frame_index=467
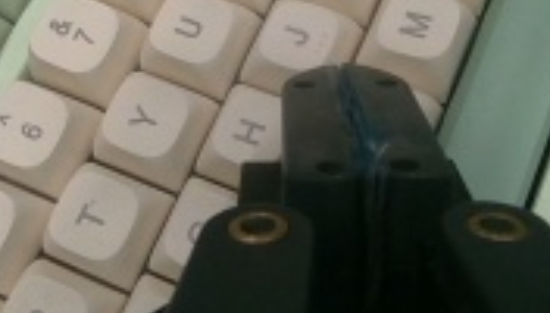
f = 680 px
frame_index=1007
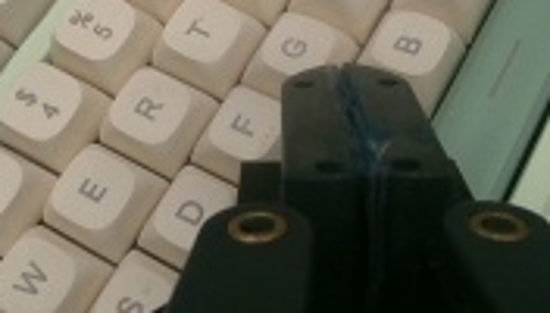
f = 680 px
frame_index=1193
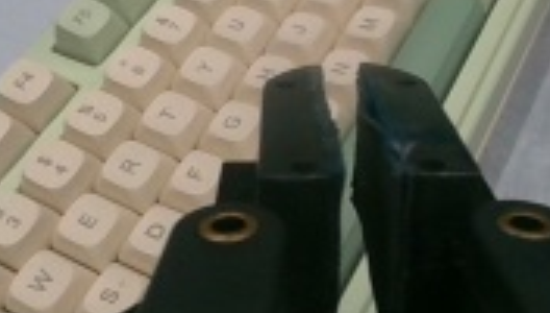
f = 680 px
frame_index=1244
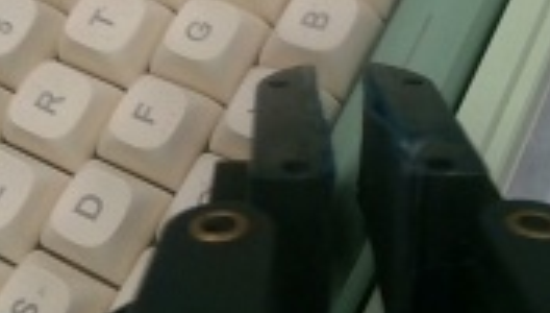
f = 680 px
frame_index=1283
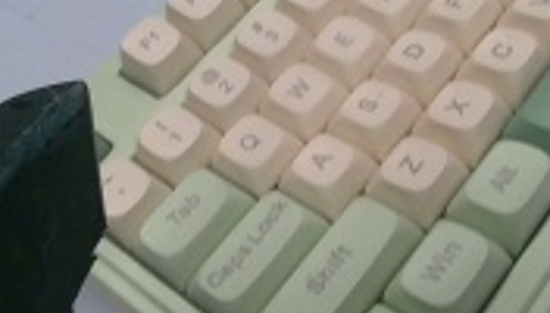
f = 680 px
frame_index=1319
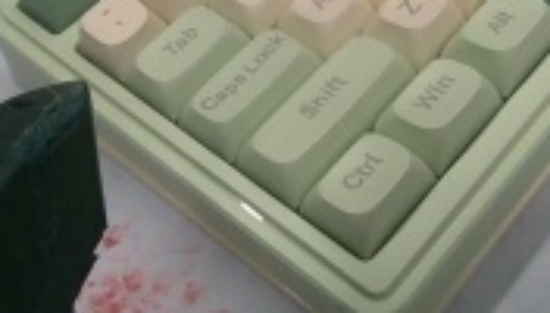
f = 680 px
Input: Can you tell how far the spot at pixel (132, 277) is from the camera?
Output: about 16.6 cm
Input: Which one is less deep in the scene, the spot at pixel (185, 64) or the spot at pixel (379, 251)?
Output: the spot at pixel (379, 251)
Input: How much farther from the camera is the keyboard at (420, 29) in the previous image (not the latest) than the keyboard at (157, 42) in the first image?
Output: 4.8 cm
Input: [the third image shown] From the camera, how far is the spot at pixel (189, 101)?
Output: about 19.4 cm
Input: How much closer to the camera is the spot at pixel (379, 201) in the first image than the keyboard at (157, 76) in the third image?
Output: 12.0 cm
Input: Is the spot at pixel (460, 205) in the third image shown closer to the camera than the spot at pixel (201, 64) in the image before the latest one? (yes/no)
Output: yes
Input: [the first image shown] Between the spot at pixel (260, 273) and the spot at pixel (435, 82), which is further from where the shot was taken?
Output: the spot at pixel (435, 82)
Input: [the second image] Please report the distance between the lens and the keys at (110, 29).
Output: about 13.5 cm
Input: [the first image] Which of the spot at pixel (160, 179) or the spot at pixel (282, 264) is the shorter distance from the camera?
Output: the spot at pixel (282, 264)
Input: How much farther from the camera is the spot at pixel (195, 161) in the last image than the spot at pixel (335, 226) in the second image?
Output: 6.6 cm
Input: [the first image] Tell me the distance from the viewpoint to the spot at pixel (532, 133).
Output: about 10.9 cm
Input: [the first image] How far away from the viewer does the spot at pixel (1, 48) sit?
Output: about 13.3 cm
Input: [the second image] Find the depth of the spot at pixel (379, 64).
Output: about 12.7 cm
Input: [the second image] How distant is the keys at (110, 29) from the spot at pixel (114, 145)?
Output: about 2.3 cm
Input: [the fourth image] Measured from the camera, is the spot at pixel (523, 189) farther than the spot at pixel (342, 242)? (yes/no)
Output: yes
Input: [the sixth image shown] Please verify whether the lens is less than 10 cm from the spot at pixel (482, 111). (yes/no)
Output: no
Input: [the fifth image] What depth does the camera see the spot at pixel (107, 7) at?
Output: about 27.4 cm
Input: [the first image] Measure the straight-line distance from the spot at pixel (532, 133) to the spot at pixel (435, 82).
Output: about 1.8 cm
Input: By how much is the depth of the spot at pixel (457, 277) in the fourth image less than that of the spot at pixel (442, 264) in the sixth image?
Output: 4.7 cm
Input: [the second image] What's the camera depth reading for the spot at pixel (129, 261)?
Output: about 12.0 cm
